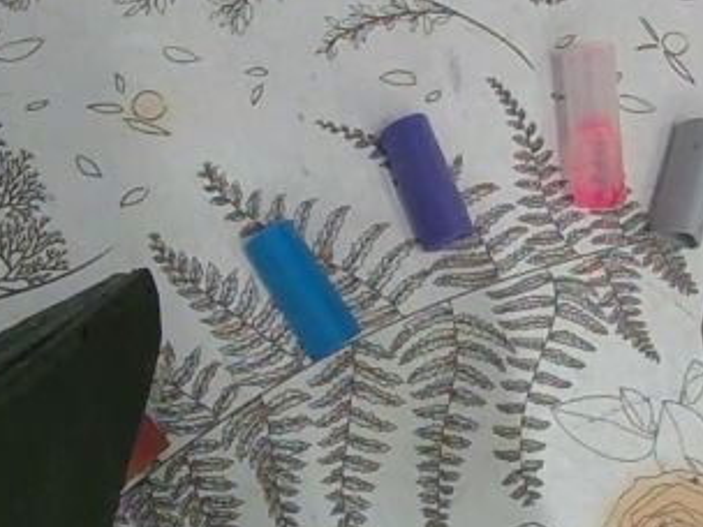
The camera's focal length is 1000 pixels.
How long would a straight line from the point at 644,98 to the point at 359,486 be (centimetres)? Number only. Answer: 12
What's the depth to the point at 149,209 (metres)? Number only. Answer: 0.23
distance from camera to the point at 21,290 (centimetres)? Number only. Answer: 22
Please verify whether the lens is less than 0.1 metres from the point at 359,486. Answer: no
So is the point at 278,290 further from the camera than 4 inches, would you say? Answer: yes
